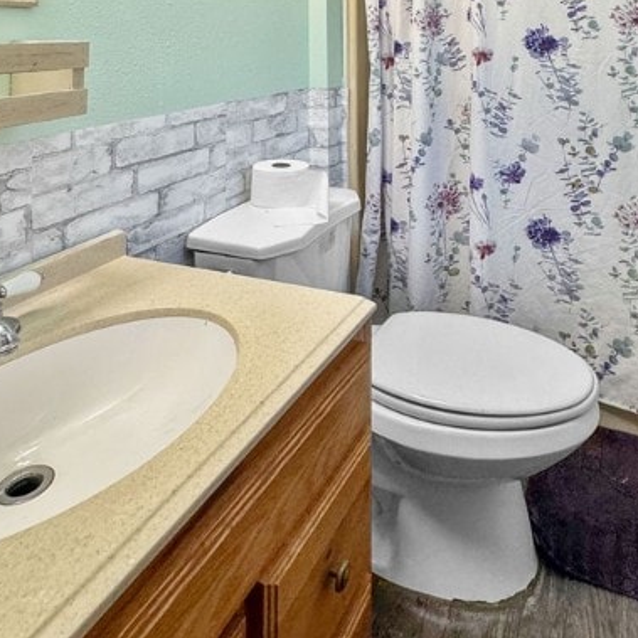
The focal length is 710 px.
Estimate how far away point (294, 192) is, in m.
1.57
